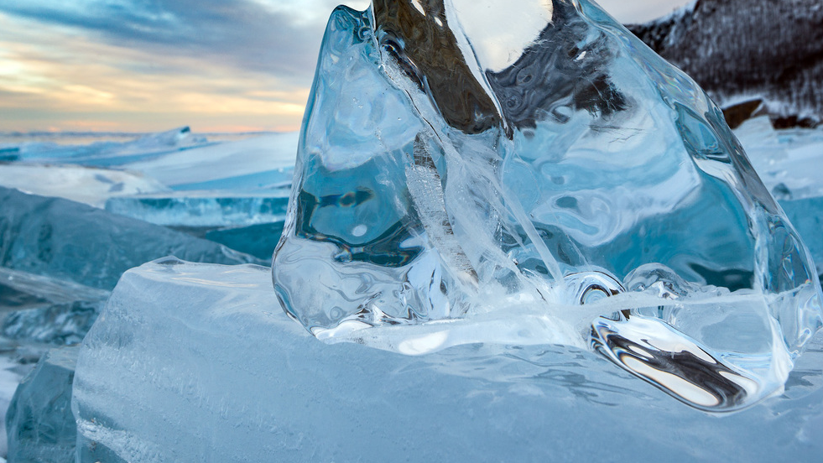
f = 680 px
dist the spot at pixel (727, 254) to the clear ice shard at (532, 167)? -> 14.6 cm.
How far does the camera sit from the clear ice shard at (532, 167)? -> 51.5 cm.
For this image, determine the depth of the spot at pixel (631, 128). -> 48.7 cm.
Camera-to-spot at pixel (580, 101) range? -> 49.8 cm.
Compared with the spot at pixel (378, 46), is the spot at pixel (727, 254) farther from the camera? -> No.
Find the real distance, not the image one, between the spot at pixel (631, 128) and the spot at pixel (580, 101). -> 4.0 cm.
